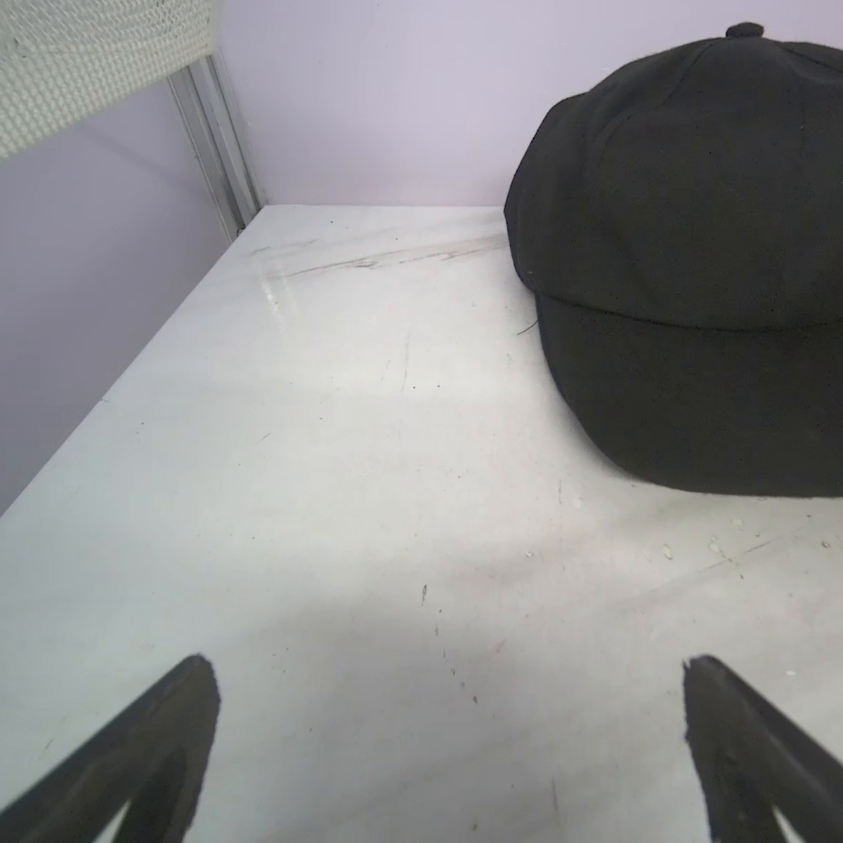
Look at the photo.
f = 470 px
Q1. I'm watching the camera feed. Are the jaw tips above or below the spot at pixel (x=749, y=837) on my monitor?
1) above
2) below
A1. 1) above

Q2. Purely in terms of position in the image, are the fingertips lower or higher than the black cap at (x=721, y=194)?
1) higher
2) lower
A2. 2) lower

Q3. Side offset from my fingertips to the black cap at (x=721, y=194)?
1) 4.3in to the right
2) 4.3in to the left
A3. 1) 4.3in to the right

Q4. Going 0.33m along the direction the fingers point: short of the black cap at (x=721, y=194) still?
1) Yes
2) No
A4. 2) No

